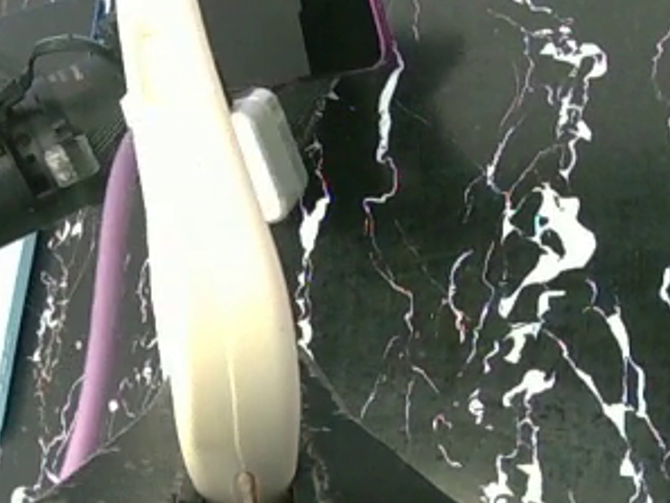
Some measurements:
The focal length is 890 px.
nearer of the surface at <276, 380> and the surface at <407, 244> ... The surface at <276, 380>
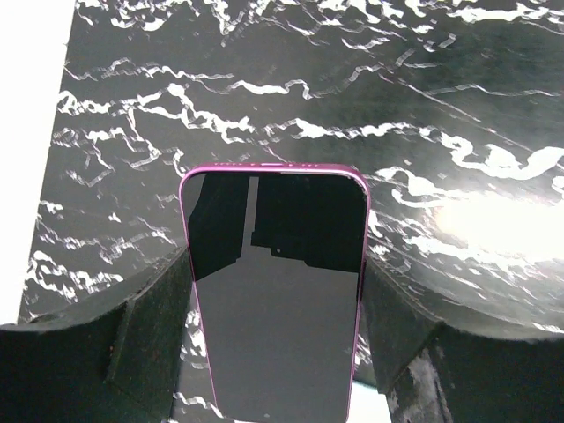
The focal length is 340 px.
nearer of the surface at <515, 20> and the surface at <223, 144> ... The surface at <515, 20>
